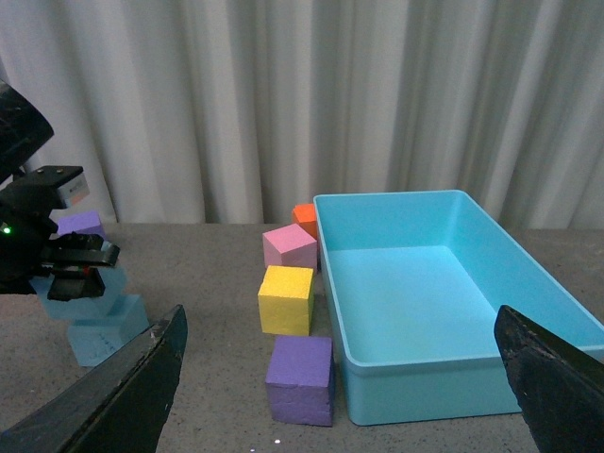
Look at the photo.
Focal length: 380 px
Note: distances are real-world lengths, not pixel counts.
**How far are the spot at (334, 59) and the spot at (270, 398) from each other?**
52.7 cm.

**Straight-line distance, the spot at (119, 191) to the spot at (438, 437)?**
65.3 cm.

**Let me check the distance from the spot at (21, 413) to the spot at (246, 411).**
22.9 cm.

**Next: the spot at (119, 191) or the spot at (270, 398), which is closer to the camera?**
The spot at (270, 398).

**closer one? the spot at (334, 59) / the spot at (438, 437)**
The spot at (438, 437).

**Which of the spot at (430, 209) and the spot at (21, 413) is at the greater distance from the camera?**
The spot at (430, 209).

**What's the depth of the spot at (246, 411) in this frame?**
37.8 cm.

